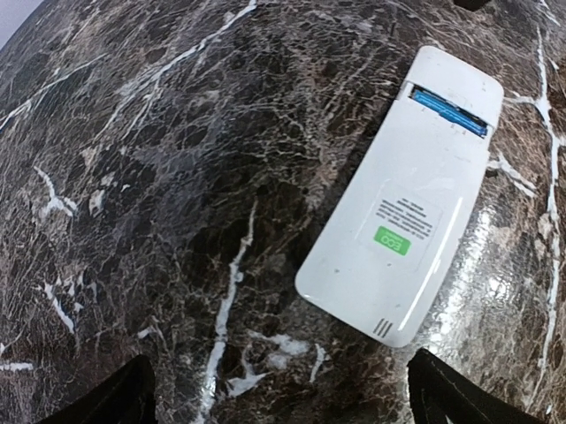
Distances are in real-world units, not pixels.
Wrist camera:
Straight-line distance, pixel column 455, row 72 to pixel column 401, row 329: 134 millimeters.
Along the camera's viewing axis, pixel column 460, row 11 is 164 millimeters out.
From where the picture was taken, pixel column 458, row 23 is about 161 millimeters away.
Looking through the camera, pixel column 361, row 210 is about 120 millimeters away.
The distance between the lens and pixel column 455, row 72 is 132 millimeters.
From the lens, pixel column 393, row 94 is about 151 millimeters away.
